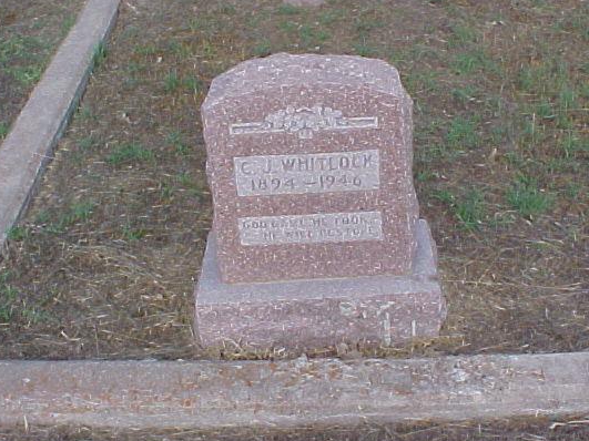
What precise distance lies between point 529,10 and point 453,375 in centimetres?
355

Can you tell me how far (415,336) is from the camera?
9.47 feet

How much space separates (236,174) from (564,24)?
3352mm

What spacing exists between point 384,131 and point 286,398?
2.80 feet

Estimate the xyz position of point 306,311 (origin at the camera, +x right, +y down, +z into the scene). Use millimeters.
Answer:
(39, 294, 2841)

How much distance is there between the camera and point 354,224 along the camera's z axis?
110 inches

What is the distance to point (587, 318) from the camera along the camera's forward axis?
298cm

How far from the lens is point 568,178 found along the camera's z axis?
3766 millimetres

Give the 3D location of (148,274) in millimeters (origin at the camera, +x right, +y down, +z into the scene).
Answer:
(-541, 199, 3271)

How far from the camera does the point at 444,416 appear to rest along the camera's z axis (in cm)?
266

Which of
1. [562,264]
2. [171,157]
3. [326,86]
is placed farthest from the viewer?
[171,157]

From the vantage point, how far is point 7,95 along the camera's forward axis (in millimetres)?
4725

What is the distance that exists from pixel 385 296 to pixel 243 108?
76 cm

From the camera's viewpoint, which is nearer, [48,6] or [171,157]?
[171,157]

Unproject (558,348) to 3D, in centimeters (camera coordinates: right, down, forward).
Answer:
(85, 41, 285)

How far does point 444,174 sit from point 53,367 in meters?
1.90

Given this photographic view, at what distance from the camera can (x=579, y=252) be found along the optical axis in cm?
332

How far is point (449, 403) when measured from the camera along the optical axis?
8.69ft

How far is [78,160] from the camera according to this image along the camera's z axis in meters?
4.13

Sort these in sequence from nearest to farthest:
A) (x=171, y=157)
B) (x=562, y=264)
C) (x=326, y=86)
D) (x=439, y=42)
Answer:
(x=326, y=86) → (x=562, y=264) → (x=171, y=157) → (x=439, y=42)

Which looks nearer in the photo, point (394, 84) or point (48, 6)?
point (394, 84)

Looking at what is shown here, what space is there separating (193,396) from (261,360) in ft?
0.91

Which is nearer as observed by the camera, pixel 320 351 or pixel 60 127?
pixel 320 351
